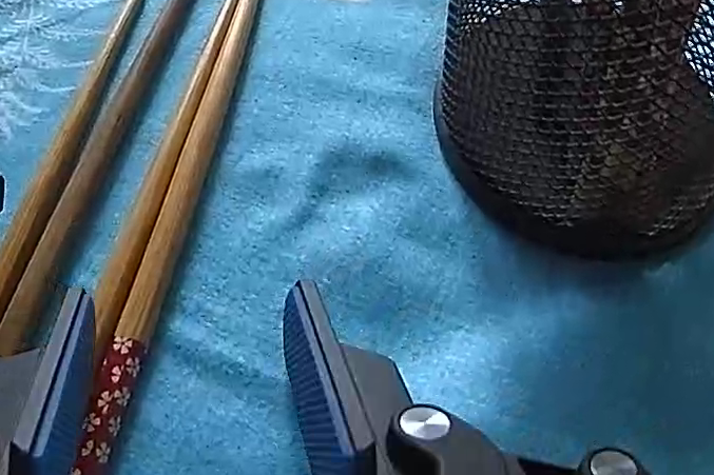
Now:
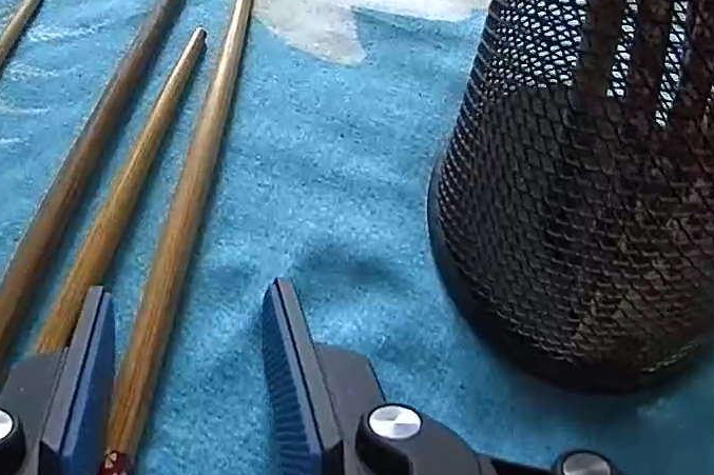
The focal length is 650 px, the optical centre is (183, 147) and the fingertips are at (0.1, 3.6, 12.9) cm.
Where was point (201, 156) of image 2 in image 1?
[223, 87]
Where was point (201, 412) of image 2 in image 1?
[240, 290]
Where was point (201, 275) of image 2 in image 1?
[235, 177]
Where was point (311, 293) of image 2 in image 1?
[333, 186]
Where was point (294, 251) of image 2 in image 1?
[316, 152]
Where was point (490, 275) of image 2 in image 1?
[491, 158]
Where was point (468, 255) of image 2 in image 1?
[467, 140]
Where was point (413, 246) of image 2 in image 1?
[422, 142]
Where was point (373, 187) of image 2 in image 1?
[384, 97]
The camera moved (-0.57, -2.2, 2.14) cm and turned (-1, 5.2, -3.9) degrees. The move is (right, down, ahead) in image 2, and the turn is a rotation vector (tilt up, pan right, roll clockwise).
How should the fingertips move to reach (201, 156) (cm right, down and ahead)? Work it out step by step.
Match in image 1: (223, 87)
Lens distortion: small
Corrected for the turn = (223, 87) rotated by (1, -5.2, 3.9) degrees = (168, 77)
Shift in y = 77 - 156 = -79 px
Pixels from centre = 77 - 147 = -70 px
Depth = (focal length * move down - pixels from centre * move ahead) / shift = (650 * (-2.2) - (-70) * 2.14) / (-79) = (-1430 - (-149.8)) / (-79) = -1280.2 / (-79) = 16.2 cm
Right of the camera = (x - centre x) * depth / focal length = (201 - 183) * 16.2 / 650 = 0.4 cm
Down from the camera = (y - centre y) * depth / focal length = (156 - 147) * 16.2 / 650 = 0.2 cm
From the fingertips = (right, down, depth) - fingertips = (0.4, 0.2, 16.2) - (0.1, 3.6, 12.9) = (0.3, -3.4, 3.3) cm
Between the fingers? no
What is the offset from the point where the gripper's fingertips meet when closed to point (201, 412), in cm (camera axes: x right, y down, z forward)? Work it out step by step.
Match in image 1: (240, 290)
Lens distortion: too large to triangulate
Depth by eye: about 11.7 cm
Right of the camera: about 0.4 cm
Down from the camera: about 5.1 cm
From the fingertips = (right, down, depth) - fingertips = (0.4, 5.1, 11.7) - (0.1, 3.6, 12.9) = (0.3, 1.5, -1.2) cm
Between the fingers? maybe
